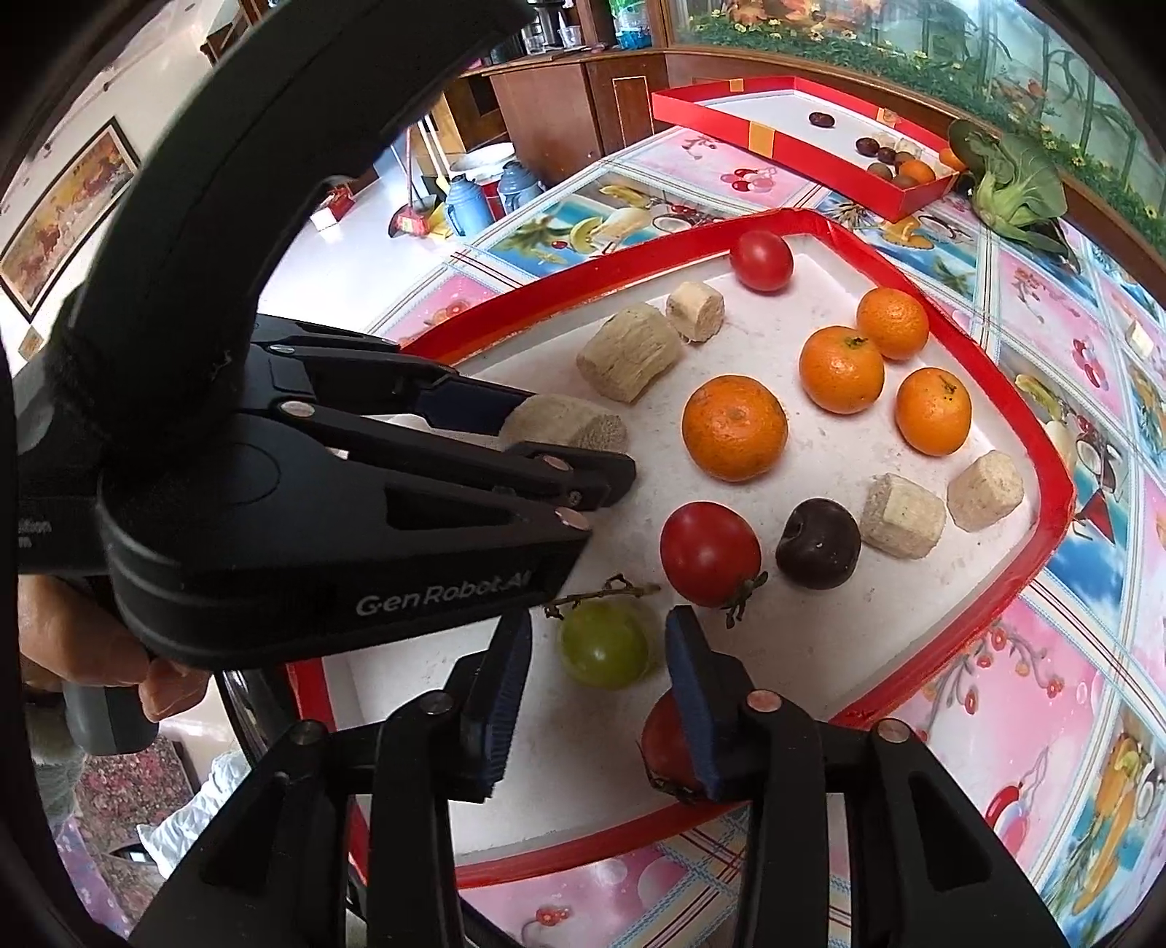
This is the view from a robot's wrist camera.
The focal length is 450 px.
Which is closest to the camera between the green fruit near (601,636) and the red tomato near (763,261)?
the green fruit
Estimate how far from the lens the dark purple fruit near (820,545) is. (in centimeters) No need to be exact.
12 centimeters
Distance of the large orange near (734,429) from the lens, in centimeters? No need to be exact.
13 centimeters
